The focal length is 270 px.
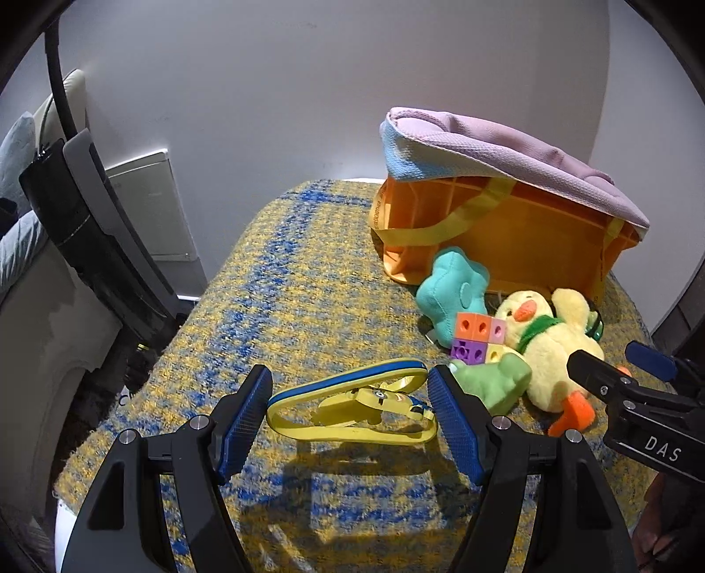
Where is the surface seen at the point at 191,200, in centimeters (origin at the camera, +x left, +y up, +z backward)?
(36.8, 23.1, -52.5)

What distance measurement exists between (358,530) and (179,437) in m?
0.117

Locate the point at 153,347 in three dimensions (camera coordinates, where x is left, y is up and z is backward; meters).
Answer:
(0.507, -0.123, -0.562)

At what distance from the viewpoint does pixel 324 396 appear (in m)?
0.103

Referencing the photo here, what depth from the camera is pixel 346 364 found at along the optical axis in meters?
0.193

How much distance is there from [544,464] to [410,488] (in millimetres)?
102

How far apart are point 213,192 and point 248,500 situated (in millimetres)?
580

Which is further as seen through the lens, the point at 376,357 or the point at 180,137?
the point at 180,137

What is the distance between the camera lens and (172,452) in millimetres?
54

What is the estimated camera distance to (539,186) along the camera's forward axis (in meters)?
0.149

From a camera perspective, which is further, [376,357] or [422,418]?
[376,357]

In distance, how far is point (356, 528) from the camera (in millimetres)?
112

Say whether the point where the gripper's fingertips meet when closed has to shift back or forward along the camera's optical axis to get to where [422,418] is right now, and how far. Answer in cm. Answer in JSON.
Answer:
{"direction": "back", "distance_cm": 2.1}

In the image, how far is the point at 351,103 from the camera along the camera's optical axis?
0.369 metres

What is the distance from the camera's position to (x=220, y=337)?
0.202 metres

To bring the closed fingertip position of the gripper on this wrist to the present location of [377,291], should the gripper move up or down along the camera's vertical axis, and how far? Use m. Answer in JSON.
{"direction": "up", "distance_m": 0.042}

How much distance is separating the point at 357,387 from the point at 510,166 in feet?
0.569

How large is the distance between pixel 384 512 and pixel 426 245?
0.665 ft

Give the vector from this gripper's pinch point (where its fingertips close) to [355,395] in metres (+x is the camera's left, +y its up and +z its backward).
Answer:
(-0.003, -0.004, 0.025)

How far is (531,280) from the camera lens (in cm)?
24.3

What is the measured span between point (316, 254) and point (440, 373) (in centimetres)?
20.6

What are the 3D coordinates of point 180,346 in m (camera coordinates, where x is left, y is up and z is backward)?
(0.140, -0.039, -0.191)

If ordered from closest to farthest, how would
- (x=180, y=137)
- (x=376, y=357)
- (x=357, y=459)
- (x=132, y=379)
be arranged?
(x=357, y=459)
(x=376, y=357)
(x=180, y=137)
(x=132, y=379)

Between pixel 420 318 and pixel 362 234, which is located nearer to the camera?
pixel 420 318

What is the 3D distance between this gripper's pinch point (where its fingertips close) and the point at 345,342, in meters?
0.076

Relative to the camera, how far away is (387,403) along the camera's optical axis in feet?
0.329

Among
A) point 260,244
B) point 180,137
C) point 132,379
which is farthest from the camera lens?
point 132,379
